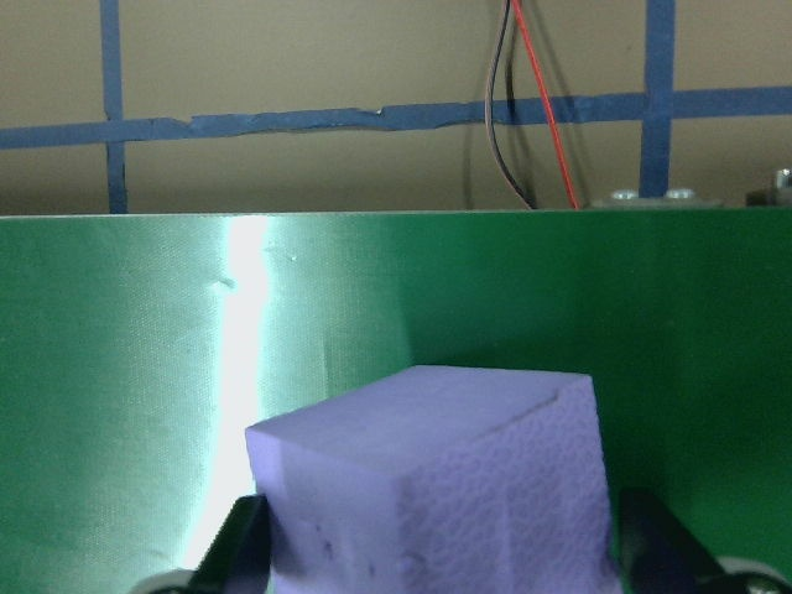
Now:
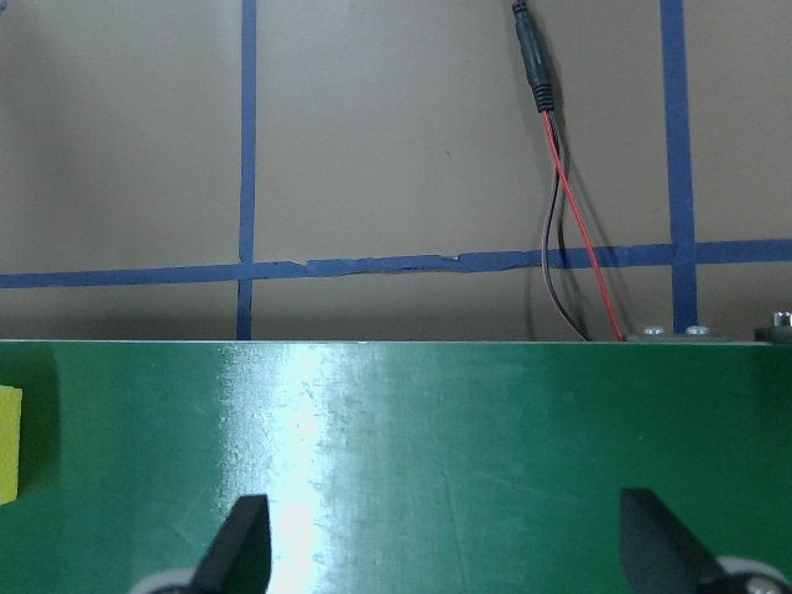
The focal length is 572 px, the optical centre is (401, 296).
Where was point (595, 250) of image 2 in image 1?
[551, 100]
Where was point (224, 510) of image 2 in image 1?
[86, 425]
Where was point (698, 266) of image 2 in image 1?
[674, 121]
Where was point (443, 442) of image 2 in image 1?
[355, 336]
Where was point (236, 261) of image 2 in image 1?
[102, 119]
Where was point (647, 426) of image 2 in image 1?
[610, 312]
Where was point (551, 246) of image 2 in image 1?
[497, 97]
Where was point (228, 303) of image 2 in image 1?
[95, 172]
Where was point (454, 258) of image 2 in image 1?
[377, 111]
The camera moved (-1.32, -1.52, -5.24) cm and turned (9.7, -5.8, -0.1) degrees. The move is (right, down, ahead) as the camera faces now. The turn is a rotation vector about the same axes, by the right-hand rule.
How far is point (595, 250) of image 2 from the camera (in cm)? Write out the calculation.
Match in image 1: (551, 100)
Lens distortion: small
With the camera's turn undone = (551, 100) rotated by (-9.7, 5.8, 0.1) degrees = (607, 199)
Parallax in y = 199 - 250 = -51 px
Pixels from centre = 199 - 296 = -97 px
Depth = (focal length × move down - pixels from centre × move ahead) / parallax = (572 × (-1.52) - (-97) × (-5.24)) / (-51) = (-869.44 - 508.28) / (-51) = -1377.72 / (-51) = 27.0 cm
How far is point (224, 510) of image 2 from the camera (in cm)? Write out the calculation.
Match in image 1: (86, 425)
Lens distortion: small
With the camera's turn undone = (86, 425) rotated by (-9.7, 5.8, 0.1) degrees = (143, 522)
Parallax in x = 143 - 224 = -81 px
Pixels from centre = 143 - 401 = -258 px
Depth = (focal length × move right - pixels from centre × move ahead) / parallax = (572 × (-1.32) - (-258) × (-5.24)) / (-81) = (-755.04 - 1351.92) / (-81) = -2106.96 / (-81) = 26.0 cm
